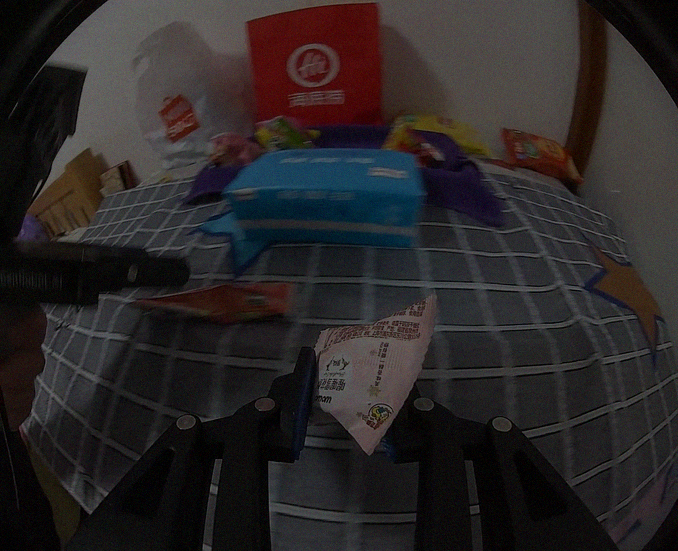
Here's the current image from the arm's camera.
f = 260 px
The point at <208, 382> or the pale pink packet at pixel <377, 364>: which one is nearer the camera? The pale pink packet at pixel <377, 364>.
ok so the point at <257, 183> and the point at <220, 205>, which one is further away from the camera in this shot The point at <220, 205>.
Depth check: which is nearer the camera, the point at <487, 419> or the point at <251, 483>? The point at <251, 483>.
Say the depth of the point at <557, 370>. 0.121 m.
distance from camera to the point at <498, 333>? 0.151 m.
